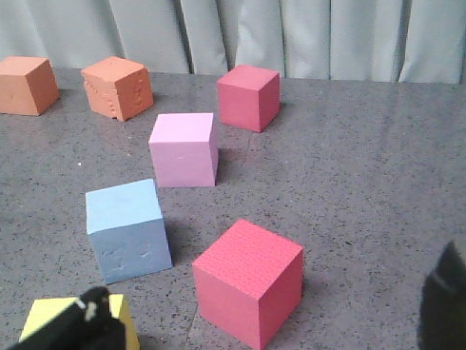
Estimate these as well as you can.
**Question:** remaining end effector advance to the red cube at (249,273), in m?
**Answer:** 0.194 m along the approach axis.

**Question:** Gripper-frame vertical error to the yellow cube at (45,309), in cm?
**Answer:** Move the gripper 11.5 cm down.

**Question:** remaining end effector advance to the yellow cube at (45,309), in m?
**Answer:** 0.167 m along the approach axis.

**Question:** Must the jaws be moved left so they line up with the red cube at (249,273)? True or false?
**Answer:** true

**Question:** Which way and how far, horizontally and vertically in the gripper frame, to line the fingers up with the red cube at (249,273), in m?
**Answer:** Move the gripper 0.011 m left and 0.103 m down.

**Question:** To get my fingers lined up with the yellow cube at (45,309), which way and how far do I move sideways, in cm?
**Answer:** Close to 14.6 cm left.

